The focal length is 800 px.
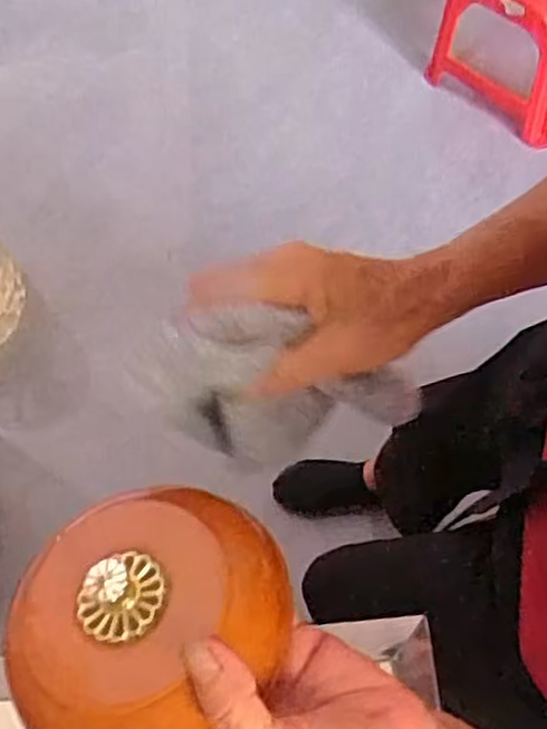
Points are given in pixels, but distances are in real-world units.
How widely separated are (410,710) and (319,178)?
1.270 meters

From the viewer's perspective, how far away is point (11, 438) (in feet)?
4.998

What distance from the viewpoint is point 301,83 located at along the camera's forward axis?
1.558 meters

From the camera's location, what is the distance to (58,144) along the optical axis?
1449 millimetres

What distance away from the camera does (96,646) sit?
33.0cm

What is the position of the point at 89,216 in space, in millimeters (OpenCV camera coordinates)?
(-320, -262, 1422)

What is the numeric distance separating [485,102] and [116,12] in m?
0.778

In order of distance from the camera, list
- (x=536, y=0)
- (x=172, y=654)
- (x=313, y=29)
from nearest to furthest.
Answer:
(x=172, y=654) < (x=536, y=0) < (x=313, y=29)

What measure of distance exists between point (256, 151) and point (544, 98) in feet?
1.723

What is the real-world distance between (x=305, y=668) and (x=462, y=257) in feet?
0.658

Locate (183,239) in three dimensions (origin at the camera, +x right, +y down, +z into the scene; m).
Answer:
(-0.160, -0.227, 1.452)

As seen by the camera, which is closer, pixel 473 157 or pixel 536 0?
pixel 536 0

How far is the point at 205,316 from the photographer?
34.1 cm

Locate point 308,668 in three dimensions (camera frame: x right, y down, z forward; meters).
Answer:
(0.016, 0.131, 0.345)

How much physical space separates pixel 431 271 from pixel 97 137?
1.218m

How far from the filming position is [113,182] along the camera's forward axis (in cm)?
144.4

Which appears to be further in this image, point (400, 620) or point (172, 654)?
point (400, 620)

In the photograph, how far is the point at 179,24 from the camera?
63.83 inches

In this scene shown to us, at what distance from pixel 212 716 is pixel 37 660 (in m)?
0.082

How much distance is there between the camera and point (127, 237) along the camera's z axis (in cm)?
143.6

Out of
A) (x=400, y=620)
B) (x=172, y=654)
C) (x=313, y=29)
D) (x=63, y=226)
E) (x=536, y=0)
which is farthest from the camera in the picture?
(x=313, y=29)

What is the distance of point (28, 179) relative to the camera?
4.625 feet

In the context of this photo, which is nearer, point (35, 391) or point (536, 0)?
point (536, 0)
